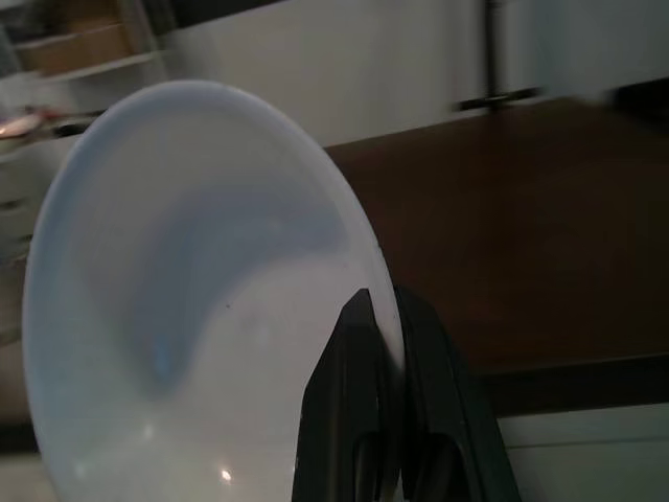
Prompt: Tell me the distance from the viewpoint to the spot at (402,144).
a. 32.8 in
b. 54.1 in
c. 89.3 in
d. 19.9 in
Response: a

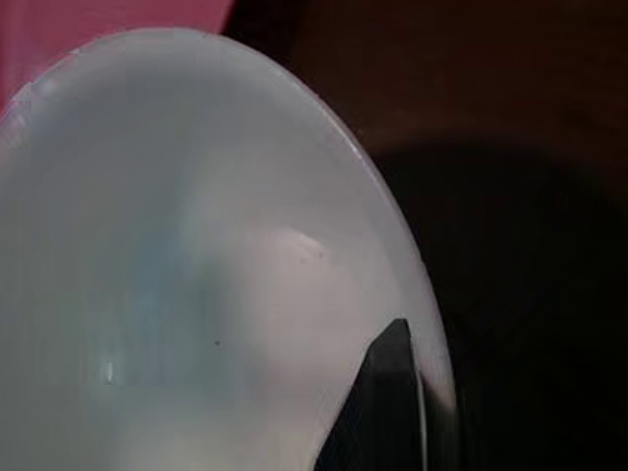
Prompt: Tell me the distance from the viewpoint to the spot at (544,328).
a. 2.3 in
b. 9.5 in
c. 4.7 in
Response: c

